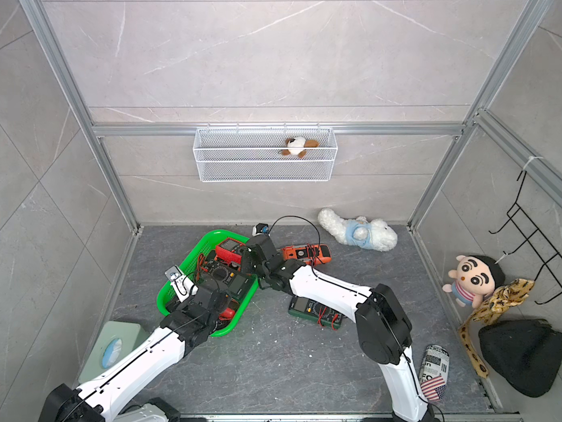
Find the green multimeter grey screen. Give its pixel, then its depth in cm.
(230, 280), 95.7 cm
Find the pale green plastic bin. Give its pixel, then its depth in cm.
(116, 339), 83.9 cm
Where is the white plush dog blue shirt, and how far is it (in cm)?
(347, 231), 109.7 cm
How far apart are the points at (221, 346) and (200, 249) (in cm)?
34.2
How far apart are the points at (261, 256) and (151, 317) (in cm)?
47.6
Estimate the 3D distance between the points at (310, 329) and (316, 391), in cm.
18.4
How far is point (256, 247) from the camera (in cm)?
71.9
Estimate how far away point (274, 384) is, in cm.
83.1
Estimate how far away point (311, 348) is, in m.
0.897
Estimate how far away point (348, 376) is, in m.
0.845
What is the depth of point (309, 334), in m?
0.920
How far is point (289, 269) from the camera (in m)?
0.694
